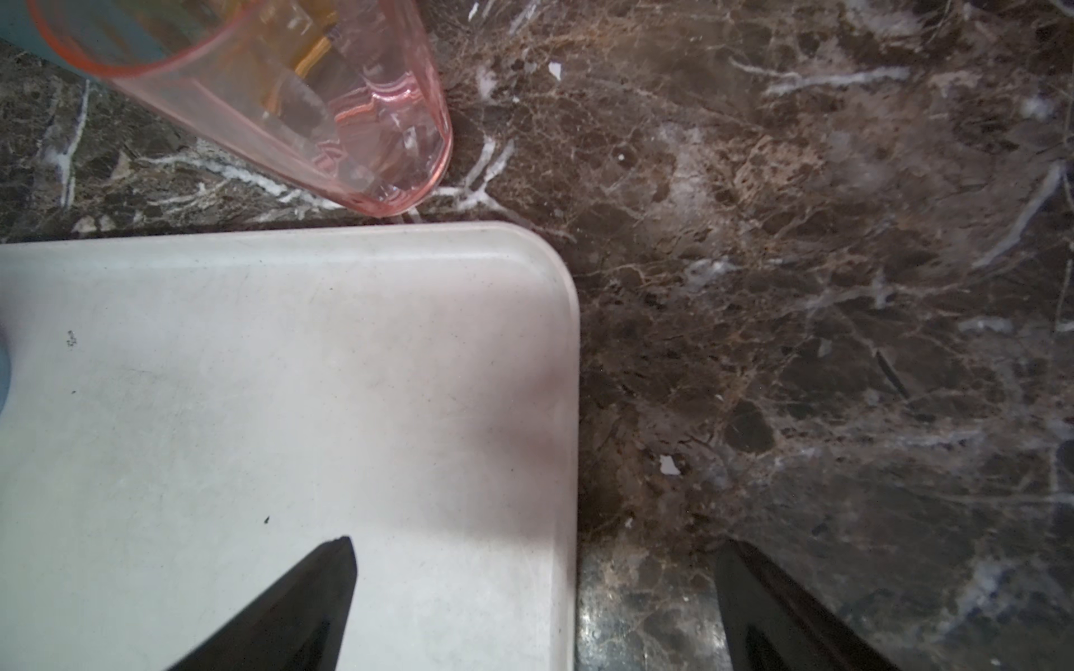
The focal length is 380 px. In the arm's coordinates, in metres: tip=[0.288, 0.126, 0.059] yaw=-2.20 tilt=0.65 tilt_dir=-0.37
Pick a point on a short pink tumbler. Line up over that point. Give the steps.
Short pink tumbler: at (307, 82)
Where the gripper would land: (554, 517)
Gap right in the image ≈ -0.052 m
Gap up in the image ≈ 0.108 m
Image right, in the arm's axes = (cos(yaw), sin(yaw)) = (cos(-2.20), sin(-2.20)) = (-0.589, -0.808)
Image up, in the arm's axes = (-sin(yaw), cos(yaw)) = (0.808, -0.589)
Move = gap right × image right + gap up × image up = -0.052 × (-0.589, -0.808) + 0.108 × (0.808, -0.589) = (0.118, -0.022) m
Goal = tip + move = (0.288, 0.126) + (0.118, -0.022) = (0.406, 0.104) m
Distance to move = √(0.118² + (-0.022)²) = 0.120 m
Lined up already (within 0.02 m)? 0.120 ≥ 0.02, so no
